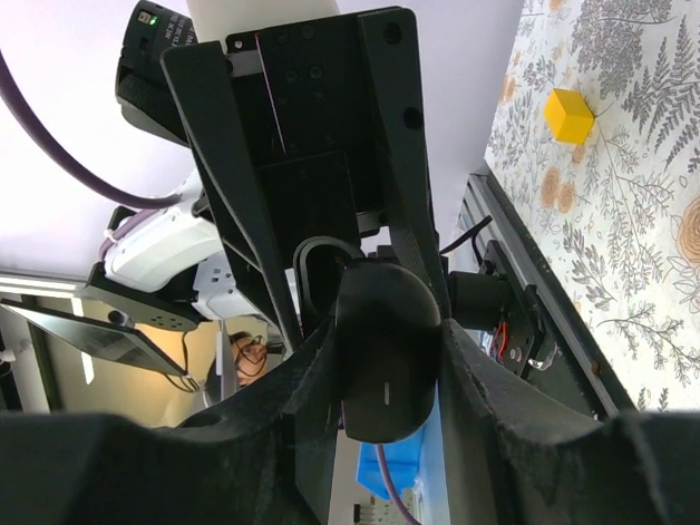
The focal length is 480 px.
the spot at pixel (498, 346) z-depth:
20.1 in
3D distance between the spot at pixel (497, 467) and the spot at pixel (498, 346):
18.6 in
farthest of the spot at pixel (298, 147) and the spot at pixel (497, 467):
the spot at pixel (298, 147)
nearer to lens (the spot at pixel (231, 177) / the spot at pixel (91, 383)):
the spot at pixel (231, 177)
